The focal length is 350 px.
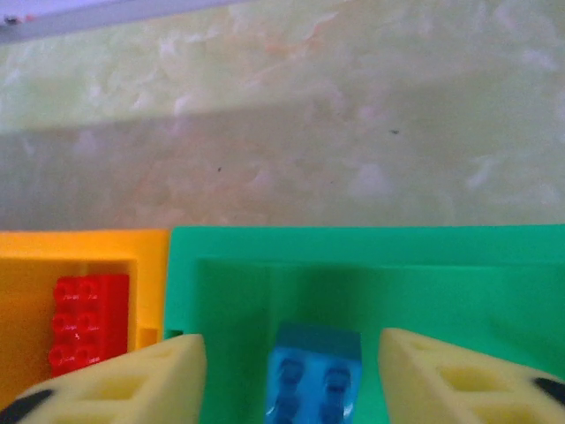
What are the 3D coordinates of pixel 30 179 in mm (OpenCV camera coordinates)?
(-176, -23, 235)

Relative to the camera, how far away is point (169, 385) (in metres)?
0.069

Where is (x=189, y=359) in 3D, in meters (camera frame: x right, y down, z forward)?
(-0.023, 0.035, 0.081)

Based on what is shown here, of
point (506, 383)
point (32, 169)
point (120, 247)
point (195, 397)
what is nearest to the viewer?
point (506, 383)

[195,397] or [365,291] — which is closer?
[195,397]

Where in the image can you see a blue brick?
[314,385]

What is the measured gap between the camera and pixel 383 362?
89mm

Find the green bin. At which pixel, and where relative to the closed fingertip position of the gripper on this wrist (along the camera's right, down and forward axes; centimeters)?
(372, 252), offset (2.2, -2.6, 0.0)

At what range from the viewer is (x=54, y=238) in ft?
0.404

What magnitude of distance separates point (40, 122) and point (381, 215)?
0.792 ft

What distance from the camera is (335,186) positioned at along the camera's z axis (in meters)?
0.178

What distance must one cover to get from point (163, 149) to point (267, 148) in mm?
67

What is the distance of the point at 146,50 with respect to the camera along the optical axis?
22.5 cm

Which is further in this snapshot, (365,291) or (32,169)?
(32,169)

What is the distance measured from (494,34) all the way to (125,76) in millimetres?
218

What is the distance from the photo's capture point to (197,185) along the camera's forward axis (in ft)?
0.655

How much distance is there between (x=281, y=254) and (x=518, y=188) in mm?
124

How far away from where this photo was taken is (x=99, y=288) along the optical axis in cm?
18.2

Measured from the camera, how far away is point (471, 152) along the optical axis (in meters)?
0.163
